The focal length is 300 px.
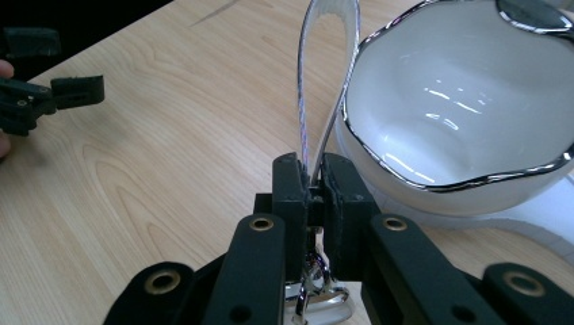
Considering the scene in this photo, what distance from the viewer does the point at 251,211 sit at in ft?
0.749

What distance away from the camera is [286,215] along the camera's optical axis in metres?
0.078

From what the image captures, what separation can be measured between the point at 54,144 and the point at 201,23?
0.217 m

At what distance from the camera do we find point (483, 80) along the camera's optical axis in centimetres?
20.0

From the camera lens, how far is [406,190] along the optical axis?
0.517 feet

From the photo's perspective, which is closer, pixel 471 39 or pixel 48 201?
pixel 471 39

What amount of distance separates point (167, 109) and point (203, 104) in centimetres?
3.7

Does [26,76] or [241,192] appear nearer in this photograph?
[241,192]

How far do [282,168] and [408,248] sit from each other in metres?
0.045

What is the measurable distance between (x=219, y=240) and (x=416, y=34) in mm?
200

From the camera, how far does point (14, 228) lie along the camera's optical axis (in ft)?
0.774

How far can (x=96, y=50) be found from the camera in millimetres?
359

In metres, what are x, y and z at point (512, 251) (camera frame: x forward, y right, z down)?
(0.198, 0.153, 0.061)

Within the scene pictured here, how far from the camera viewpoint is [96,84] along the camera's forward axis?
0.814ft

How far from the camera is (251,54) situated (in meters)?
0.332

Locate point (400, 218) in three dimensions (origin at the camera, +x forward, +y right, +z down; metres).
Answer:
(0.074, 0.029, 0.014)
